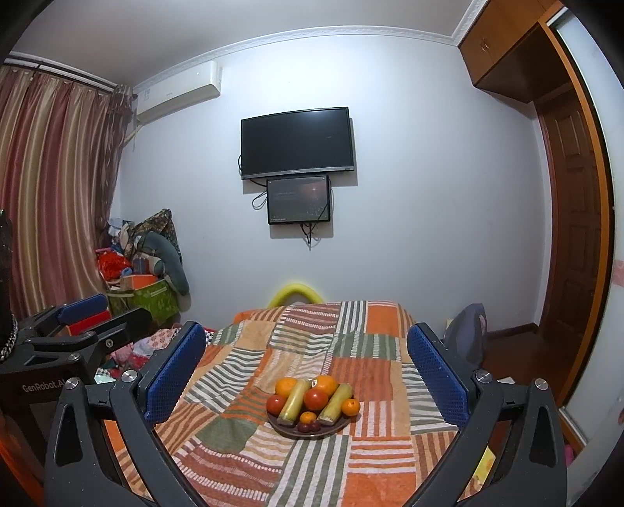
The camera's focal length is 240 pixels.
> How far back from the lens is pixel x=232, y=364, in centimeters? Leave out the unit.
65.0
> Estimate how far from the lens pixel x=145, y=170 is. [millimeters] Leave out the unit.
1651
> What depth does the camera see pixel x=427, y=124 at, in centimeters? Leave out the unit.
129.4
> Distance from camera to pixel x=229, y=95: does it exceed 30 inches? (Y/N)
Y
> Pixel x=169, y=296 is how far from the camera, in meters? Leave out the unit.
1.634
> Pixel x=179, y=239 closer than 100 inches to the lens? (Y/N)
Y
